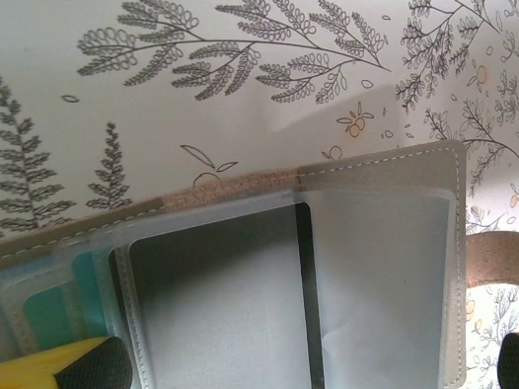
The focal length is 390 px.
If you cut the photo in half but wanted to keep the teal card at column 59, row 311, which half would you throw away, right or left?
right
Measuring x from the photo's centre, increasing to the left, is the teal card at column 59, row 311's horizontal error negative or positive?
positive
